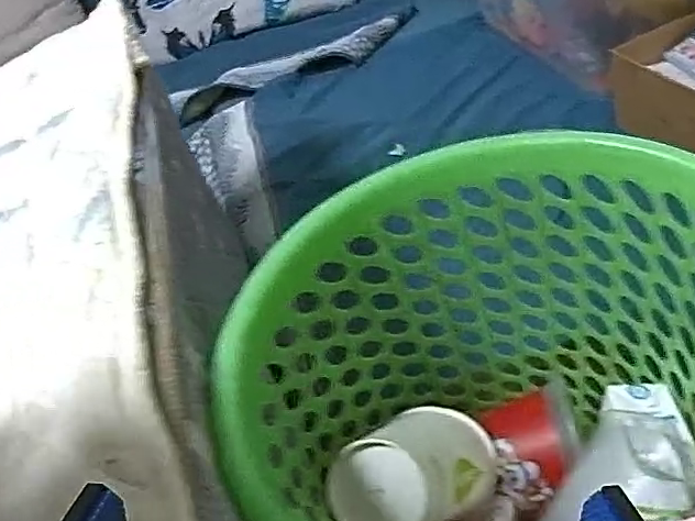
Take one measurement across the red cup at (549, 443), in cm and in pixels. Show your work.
Physical size ≈ 4.6 cm
Opposite edges: (499, 460), (578, 435)
Apparent size = √((578 − 499)² + (460 − 435)²) = 83 px
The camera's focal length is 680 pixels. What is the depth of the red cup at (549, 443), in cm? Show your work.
Depth = focal length × physical size ÷ apparent size = 680 × 4.6 ÷ 83 = 37.7 cm
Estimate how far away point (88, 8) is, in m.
1.516
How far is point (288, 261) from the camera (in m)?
0.331
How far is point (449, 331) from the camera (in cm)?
41.9
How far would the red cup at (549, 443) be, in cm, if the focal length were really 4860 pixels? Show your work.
Depth = focal length × physical size ÷ apparent size = 4860 × 4.6 ÷ 83 = 269.3 cm
